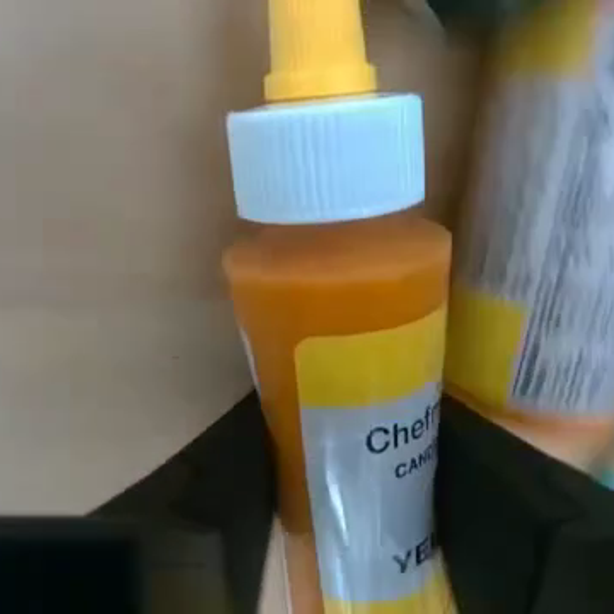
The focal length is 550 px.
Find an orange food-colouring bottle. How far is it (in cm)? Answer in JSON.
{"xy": [335, 270], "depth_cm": 6.8}
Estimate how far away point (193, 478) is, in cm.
6.7
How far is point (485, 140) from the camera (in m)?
0.10
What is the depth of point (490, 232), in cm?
9.7
